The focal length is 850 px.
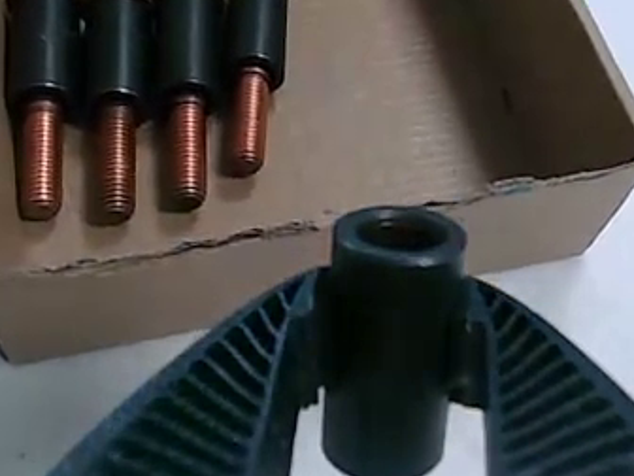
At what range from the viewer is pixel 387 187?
0.237 meters

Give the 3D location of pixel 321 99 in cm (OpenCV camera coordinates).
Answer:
(0.1, -4.1, 25.0)

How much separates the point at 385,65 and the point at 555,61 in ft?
0.184

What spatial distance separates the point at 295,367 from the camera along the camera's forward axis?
0.118m

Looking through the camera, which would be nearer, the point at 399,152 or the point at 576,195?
the point at 576,195

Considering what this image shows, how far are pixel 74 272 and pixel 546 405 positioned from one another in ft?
0.345

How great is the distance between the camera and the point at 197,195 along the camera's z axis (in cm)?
22.2

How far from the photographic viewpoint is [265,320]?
0.121m

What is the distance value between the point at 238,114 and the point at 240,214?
0.027m

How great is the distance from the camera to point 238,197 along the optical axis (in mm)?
232

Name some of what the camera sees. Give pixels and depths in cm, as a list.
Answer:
- upright black sleeve (393, 359): 12.5 cm

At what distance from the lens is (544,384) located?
0.103 meters

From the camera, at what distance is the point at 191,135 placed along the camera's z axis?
0.228 metres

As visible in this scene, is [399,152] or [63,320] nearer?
[63,320]

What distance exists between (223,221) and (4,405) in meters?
0.065

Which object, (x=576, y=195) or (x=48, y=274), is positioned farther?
(x=576, y=195)

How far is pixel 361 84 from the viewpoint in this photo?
25.4 cm

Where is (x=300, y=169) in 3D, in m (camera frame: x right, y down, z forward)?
(-0.005, -0.019, 0.238)
